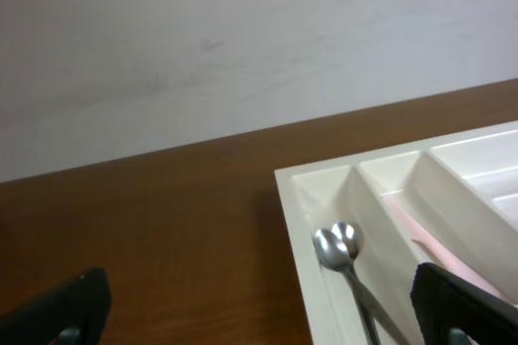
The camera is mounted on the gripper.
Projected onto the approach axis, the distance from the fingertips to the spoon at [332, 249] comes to 6.7 in.
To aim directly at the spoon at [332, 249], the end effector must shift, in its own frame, down.
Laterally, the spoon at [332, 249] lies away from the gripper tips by 2.6 in right.
